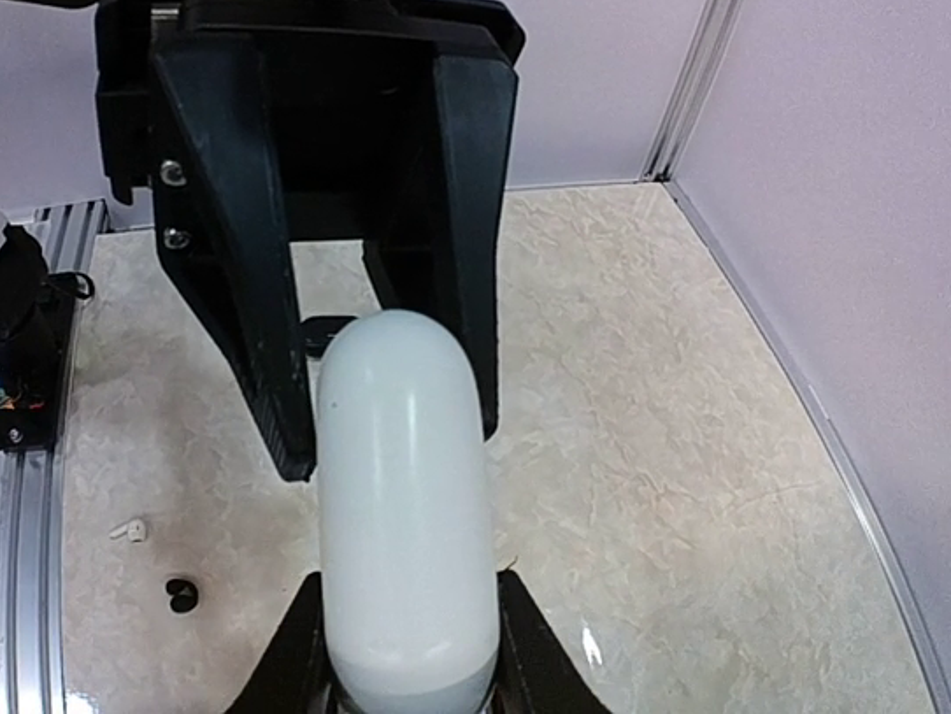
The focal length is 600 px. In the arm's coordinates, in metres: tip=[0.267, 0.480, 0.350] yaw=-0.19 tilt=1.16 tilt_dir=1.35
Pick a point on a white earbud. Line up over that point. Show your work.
White earbud: pixel (128, 530)
Spot straight below the gripper: (413, 599)
Offset right in the picture ≈ -0.191 m
Offset up in the picture ≈ 0.110 m
Picture right, in the arm's axes = (cos(yaw), sin(yaw)) = (cos(-0.19), sin(-0.19)) = (0.982, -0.189)
Picture up, in the arm's axes = (-sin(yaw), cos(yaw)) = (0.189, 0.982)
Move = offset right × picture right + offset up × picture up = -0.191 × (0.982, -0.189) + 0.110 × (0.189, 0.982) = (-0.167, 0.144) m
New position = tip + move = (0.267, 0.480) + (-0.167, 0.144) = (0.100, 0.624) m
Distance to move = √((-0.167)² + 0.144²) = 0.221 m
Already lined up (within 0.02 m)? 0.221 ≥ 0.02, so no
